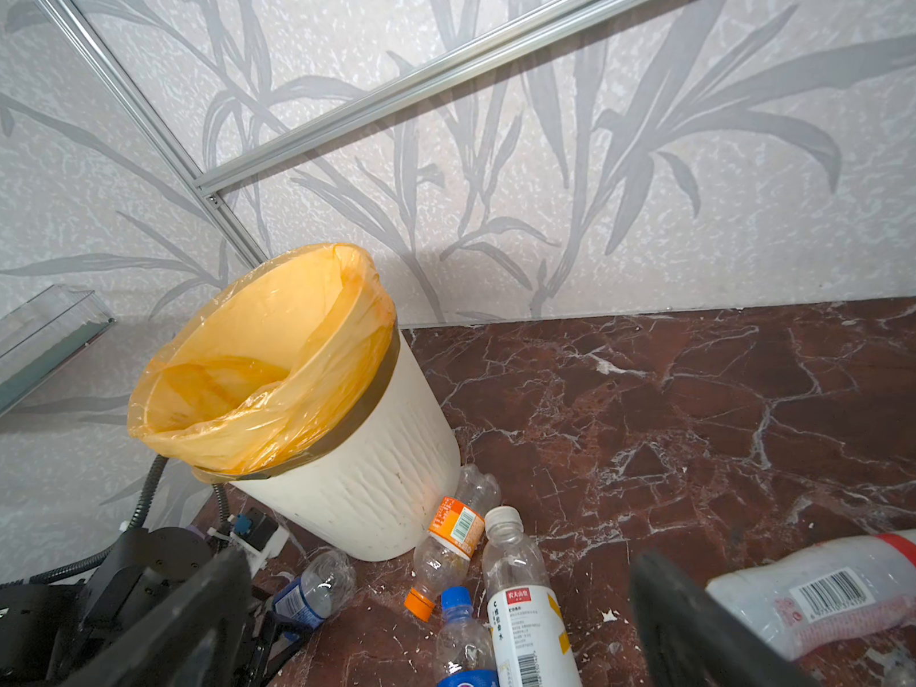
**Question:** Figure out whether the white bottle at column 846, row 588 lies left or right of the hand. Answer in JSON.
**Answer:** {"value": "right"}

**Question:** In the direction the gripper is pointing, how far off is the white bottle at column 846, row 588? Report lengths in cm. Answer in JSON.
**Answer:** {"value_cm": 11.4}

